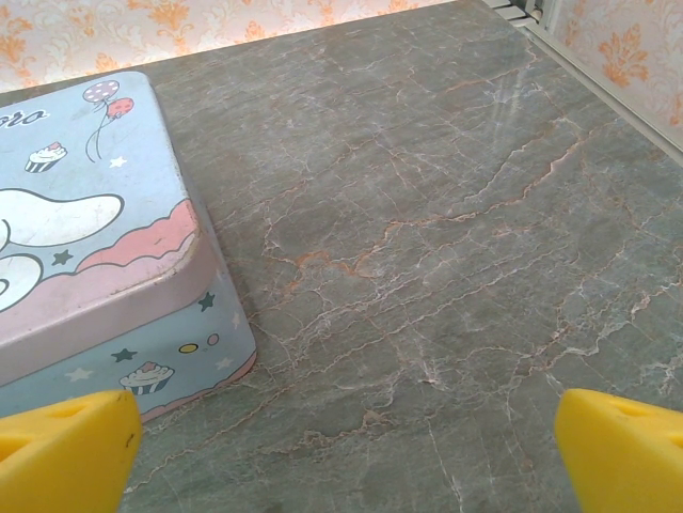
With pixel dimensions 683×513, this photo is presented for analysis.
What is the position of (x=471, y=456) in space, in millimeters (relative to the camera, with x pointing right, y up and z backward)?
(44, -71, -144)

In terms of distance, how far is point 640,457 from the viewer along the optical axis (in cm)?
6.8

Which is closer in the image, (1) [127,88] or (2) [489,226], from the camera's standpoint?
(1) [127,88]

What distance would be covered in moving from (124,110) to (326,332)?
0.122 meters

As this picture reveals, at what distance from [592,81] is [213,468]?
1.069 ft

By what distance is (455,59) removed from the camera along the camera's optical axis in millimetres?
317

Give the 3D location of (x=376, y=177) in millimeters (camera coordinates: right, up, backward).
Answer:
(17, 43, -240)

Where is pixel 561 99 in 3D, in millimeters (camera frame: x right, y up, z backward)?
(141, 100, -271)

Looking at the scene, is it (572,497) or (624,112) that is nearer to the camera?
(572,497)

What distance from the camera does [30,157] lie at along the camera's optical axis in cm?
15.1

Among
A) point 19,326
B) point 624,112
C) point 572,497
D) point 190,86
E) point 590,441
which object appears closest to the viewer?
point 590,441

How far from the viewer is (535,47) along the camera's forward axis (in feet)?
1.042

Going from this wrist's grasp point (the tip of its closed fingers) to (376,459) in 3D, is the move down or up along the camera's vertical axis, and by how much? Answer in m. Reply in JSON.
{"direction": "down", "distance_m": 0.037}

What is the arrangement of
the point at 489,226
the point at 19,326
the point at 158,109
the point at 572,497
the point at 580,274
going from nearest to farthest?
1. the point at 19,326
2. the point at 572,497
3. the point at 158,109
4. the point at 580,274
5. the point at 489,226

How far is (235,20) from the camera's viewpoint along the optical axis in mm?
386

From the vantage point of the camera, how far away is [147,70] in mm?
355

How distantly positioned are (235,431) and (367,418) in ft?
0.165

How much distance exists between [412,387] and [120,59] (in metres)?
0.399

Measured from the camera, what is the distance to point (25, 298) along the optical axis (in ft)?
0.362

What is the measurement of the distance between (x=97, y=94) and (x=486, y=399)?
0.201 meters

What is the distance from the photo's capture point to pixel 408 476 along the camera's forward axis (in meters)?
0.142

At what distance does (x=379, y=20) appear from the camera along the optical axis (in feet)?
1.224

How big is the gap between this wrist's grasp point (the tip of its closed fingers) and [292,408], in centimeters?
7.5

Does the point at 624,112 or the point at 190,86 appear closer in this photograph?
the point at 624,112

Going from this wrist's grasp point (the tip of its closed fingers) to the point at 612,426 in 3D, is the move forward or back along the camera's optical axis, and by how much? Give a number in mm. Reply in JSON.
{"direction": "back", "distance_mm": 18}

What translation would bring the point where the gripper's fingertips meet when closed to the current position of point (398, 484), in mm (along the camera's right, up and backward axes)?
(18, -43, -47)

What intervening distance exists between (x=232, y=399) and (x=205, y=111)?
219 mm
